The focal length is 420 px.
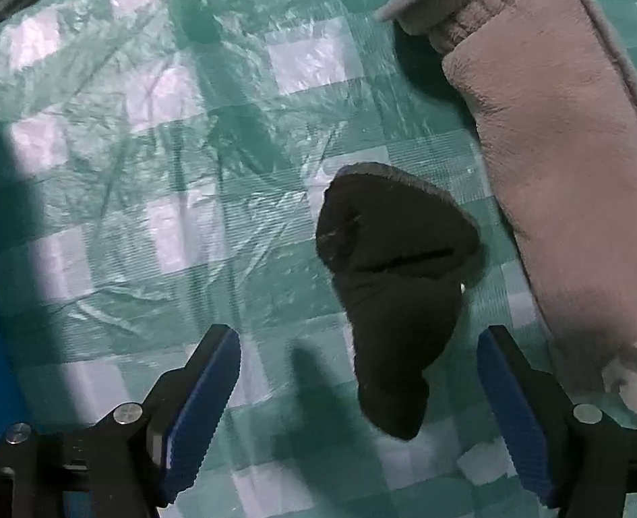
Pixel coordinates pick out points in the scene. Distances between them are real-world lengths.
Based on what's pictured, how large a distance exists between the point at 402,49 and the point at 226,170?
89 millimetres

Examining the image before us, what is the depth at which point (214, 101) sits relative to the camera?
0.16m

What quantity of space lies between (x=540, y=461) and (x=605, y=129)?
106mm

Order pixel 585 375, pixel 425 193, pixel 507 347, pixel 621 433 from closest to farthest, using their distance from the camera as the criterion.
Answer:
pixel 621 433
pixel 507 347
pixel 425 193
pixel 585 375

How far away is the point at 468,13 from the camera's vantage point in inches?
4.23

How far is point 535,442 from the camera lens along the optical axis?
69mm

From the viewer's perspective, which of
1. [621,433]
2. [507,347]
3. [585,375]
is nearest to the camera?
[621,433]

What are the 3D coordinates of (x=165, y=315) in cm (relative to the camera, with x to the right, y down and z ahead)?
(-6.3, 2.4, 16.2)

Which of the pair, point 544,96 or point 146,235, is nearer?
point 544,96

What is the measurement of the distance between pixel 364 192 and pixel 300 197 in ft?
0.14

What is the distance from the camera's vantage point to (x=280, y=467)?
0.544 feet

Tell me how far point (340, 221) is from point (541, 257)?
7.3 centimetres

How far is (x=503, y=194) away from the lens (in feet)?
0.43

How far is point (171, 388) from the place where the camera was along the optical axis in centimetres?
8.8

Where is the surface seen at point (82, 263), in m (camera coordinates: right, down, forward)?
(-0.104, 0.004, 0.162)

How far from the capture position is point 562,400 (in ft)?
0.25

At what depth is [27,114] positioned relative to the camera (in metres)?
0.16

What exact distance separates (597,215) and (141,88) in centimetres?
18.7

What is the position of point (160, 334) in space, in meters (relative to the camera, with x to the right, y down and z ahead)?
(-0.066, 0.032, 0.163)

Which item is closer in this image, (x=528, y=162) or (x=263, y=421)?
(x=528, y=162)

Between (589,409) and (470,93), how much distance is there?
0.331ft

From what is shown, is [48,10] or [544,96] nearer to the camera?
[544,96]

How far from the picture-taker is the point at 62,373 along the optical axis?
0.17 meters
